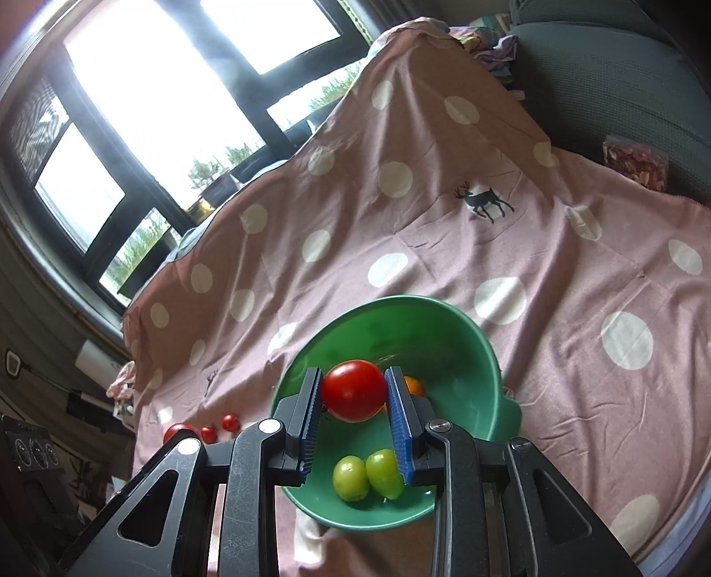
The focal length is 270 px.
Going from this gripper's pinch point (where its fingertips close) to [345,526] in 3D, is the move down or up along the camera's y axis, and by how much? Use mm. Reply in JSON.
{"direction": "down", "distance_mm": 109}

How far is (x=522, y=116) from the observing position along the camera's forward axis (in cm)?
35.0

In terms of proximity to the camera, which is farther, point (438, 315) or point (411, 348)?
point (411, 348)

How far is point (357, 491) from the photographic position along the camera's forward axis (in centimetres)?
19.9

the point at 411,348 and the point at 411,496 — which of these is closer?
the point at 411,496

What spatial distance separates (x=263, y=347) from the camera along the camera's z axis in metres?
0.45

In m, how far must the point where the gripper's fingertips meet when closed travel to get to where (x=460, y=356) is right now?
0.14

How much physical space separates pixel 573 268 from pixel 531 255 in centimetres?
6.1

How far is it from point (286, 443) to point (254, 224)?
57.5 cm

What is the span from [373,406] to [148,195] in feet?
4.36

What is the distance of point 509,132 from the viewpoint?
0.37m

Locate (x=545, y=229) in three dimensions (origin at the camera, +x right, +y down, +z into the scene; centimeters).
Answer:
(27.1, -10.7, 31.1)

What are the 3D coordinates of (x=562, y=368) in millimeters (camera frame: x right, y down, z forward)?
(191, 58, 194)

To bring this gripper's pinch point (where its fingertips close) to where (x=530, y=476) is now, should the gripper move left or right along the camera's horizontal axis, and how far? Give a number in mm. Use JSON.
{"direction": "right", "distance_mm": 47}

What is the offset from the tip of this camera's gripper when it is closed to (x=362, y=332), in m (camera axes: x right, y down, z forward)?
(0.007, -0.007, 0.160)

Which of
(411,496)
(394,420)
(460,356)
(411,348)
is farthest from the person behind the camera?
(411,348)

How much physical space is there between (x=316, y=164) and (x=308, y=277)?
25.1 cm

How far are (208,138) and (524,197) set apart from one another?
4.196 feet

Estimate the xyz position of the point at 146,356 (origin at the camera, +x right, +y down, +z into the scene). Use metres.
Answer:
(-0.607, 0.151, 0.623)

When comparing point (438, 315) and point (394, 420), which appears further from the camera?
point (438, 315)

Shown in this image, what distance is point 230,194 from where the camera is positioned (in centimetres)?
117.7

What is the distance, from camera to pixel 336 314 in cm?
40.8

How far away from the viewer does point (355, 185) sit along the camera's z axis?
1.673 ft

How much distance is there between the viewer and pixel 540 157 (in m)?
0.35

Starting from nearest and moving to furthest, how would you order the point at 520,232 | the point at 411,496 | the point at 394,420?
the point at 394,420 → the point at 411,496 → the point at 520,232

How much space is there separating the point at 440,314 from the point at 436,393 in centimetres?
8.0

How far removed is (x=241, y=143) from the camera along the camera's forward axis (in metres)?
1.04
